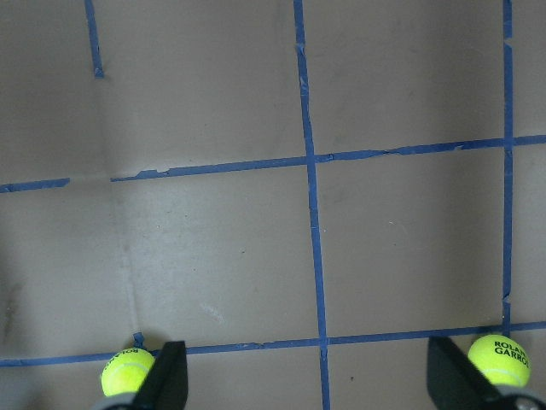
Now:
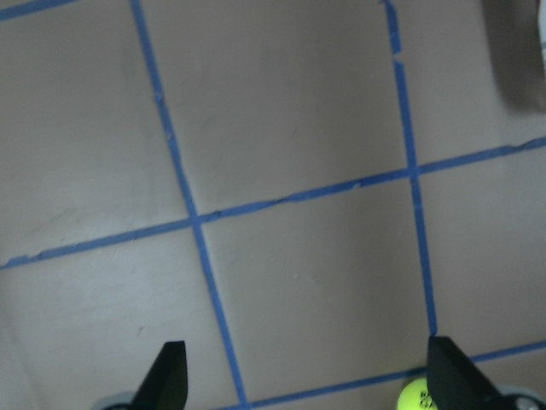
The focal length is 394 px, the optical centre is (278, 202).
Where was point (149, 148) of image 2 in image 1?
[284, 90]
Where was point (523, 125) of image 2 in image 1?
out of view
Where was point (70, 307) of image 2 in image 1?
[184, 224]
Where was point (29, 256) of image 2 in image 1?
[158, 171]
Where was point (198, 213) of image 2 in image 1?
[314, 154]
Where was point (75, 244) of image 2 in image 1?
[202, 166]
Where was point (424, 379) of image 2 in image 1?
[495, 335]
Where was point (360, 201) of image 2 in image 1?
[458, 162]
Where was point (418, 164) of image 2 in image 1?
[513, 136]
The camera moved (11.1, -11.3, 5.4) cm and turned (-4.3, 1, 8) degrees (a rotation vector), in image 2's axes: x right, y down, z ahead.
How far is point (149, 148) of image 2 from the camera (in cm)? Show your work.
Same point in image 1: (284, 90)
Lens distortion: small
With the camera's turn undone = (284, 90) rotated by (4.3, -1, -8) degrees = (259, 58)
Shift in x = 259 - 149 = 110 px
Pixels from centre = 259 - 278 = -19 px
Depth = (focal length × move right - pixels from centre × move ahead) / shift = (394 × 11.1 - (-19) × 5.4) / 110 = (4373.4 - (-102.6)) / 110 = 4476 / 110 = 40.7 cm
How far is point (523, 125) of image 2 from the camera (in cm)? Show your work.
Same point in image 1: out of view, so can't triangulate
Depth by eye ≈ 40.5 cm
